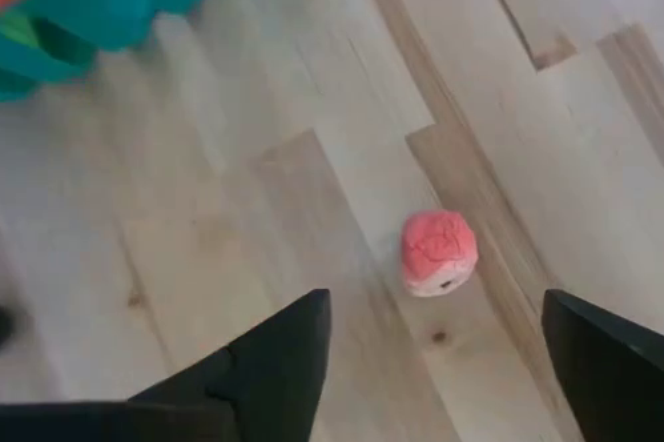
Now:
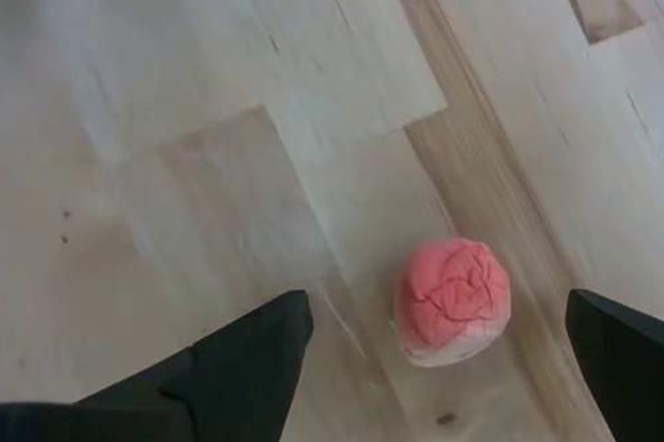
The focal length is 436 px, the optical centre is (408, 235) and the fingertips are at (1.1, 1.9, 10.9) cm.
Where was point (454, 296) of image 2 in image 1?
[434, 245]
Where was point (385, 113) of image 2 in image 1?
[391, 129]
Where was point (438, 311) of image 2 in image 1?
[423, 255]
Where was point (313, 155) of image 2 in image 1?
[345, 160]
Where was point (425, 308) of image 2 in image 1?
[415, 253]
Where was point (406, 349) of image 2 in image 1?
[408, 285]
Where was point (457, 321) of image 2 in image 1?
[436, 261]
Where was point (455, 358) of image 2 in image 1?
[440, 289]
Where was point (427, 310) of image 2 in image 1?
[416, 255]
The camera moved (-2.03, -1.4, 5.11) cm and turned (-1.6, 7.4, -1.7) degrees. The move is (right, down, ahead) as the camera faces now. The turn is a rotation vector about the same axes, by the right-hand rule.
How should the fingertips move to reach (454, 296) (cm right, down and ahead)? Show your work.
Match in image 1: (434, 245)
Lens distortion: small
With the camera's turn undone = (434, 245) rotated by (1.6, -7.4, 1.7) degrees = (377, 233)
Shift in x = 377 - 454 = -77 px
Pixels from centre = 377 - 408 = -31 px
Depth = (focal length * move right - pixels from centre * move ahead) / shift = (436 * (-2.03) - (-31) * 5.11) / (-77) = (-885.08 - (-158.41)) / (-77) = -726.67 / (-77) = 9.4 cm
Right of the camera = (x - centre x) * depth / focal length = (454 - 408) * 9.4 / 436 = 1.0 cm
Down from the camera = (y - centre y) * depth / focal length = (296 - 235) * 9.4 / 436 = 1.3 cm
Offset = (right, down, depth) - fingertips = (1.0, 1.3, 9.4) - (1.1, 1.9, 10.9) = (-0.1, -0.6, -1.5) cm
Between the fingers? maybe
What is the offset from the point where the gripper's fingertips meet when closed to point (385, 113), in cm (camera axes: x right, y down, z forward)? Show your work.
Match in image 1: (391, 129)
Lens distortion: small
With the camera's turn undone = (391, 129) rotated by (1.6, -7.4, 1.7) degrees = (337, 113)
Shift in x = 337 - 385 = -48 px
Pixels from centre = 337 - 408 = -71 px
Depth = (focal length * move right - pixels from centre * move ahead) / shift = (436 * (-2.03) - (-71) * 5.11) / (-48) = (-885.08 - (-362.81)) / (-48) = -522.27 / (-48) = 10.9 cm
Right of the camera = (x - centre x) * depth / focal length = (385 - 408) * 10.9 / 436 = -0.6 cm
Down from the camera = (y - centre y) * depth / focal length = (113 - 235) * 10.9 / 436 = -3.0 cm
Offset = (right, down, depth) - fingertips = (-0.6, -3.0, 10.9) - (1.1, 1.9, 10.9) = (-1.7, -4.9, 0.0) cm
Between the fingers? no
